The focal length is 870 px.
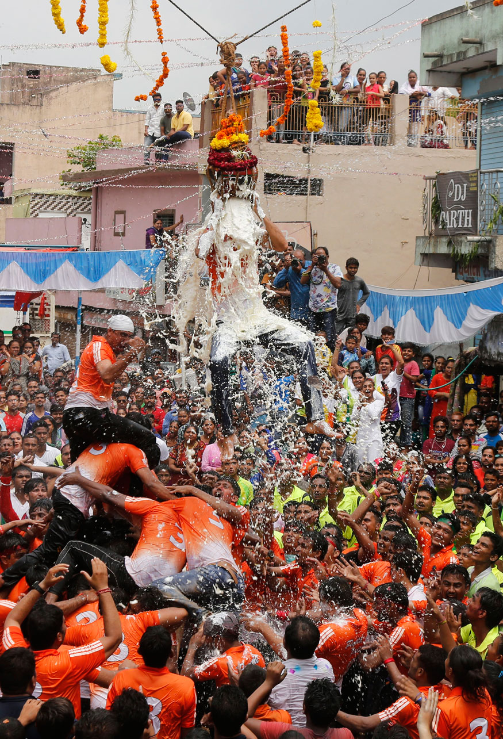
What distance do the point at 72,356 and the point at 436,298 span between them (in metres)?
8.62

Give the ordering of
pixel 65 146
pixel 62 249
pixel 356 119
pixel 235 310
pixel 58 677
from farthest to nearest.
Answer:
pixel 65 146
pixel 62 249
pixel 356 119
pixel 235 310
pixel 58 677

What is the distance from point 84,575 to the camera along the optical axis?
17.1 feet

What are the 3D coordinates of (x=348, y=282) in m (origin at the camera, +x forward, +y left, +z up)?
(11.21, -1.25, 1.12)

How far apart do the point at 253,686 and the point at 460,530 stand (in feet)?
8.65

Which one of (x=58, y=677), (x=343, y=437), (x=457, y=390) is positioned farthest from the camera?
(x=457, y=390)

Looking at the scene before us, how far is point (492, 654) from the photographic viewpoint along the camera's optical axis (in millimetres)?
4508

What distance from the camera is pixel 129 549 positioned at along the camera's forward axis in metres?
5.99

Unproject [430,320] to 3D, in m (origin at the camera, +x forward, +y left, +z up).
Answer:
(11.46, -2.36, 0.64)

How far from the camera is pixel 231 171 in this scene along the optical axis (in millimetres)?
6551

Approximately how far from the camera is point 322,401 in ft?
25.6

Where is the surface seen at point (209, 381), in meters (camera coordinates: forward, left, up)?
(7.15, 0.34, -0.10)

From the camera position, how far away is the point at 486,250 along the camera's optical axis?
12984 mm

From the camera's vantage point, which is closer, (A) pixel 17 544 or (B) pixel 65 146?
(A) pixel 17 544

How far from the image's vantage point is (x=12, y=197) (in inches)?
1048

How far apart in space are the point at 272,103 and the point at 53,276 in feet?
16.2

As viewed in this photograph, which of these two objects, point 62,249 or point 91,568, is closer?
point 91,568

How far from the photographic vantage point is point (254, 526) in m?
6.52

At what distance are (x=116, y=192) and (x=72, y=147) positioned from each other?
495 centimetres

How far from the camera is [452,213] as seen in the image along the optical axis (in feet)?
44.6

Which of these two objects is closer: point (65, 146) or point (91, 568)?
point (91, 568)

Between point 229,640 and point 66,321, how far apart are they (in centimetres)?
1895

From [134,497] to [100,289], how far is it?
10.1 m
